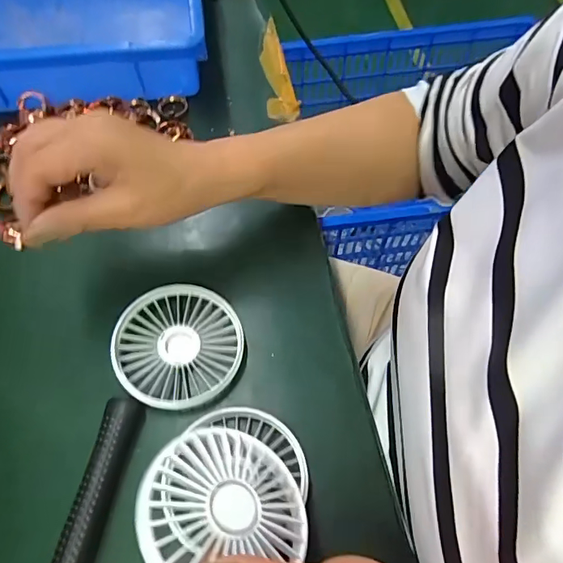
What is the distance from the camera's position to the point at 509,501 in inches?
6.98

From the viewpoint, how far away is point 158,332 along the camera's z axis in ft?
1.07

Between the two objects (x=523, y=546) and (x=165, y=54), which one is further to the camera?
(x=165, y=54)

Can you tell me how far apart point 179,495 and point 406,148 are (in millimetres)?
281

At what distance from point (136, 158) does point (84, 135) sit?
29mm

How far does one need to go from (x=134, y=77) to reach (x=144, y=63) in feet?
0.06

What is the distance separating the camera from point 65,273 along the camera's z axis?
1.291 ft

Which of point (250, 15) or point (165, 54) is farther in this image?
point (250, 15)

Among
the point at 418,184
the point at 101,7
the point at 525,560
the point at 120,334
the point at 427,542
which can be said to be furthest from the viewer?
the point at 101,7

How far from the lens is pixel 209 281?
0.40 meters

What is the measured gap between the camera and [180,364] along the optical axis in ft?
1.04

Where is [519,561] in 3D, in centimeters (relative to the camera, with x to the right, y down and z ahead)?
(9.1, 10.7, 16.8)

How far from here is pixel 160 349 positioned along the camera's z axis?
1.052 ft

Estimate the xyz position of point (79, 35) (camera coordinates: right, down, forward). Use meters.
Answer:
(-0.203, -0.247, 0.479)

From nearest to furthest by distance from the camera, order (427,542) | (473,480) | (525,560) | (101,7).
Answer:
(525,560)
(473,480)
(427,542)
(101,7)

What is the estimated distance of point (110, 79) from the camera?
0.41 metres

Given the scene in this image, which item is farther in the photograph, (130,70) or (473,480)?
(130,70)

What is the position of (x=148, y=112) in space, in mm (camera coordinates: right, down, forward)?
(-121, -153, 429)

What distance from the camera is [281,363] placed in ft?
1.08

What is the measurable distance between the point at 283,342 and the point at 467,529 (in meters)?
0.17

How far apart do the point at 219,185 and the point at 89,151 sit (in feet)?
0.26

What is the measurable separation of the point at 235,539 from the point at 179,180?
0.661 ft

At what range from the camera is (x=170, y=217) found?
28.9 cm
